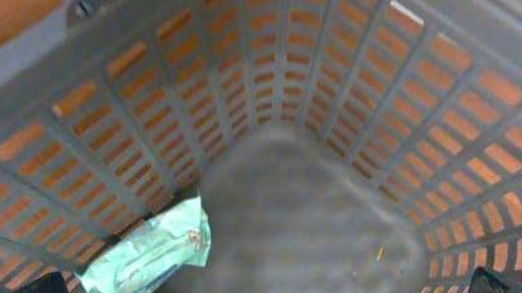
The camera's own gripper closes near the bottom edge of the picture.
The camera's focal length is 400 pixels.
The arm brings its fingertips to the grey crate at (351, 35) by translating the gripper 5.8 cm to the right, 2.0 cm up and 22.6 cm forward.
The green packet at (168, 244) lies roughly 27.3 cm from the fingertips.
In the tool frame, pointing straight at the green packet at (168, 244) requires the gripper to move down.
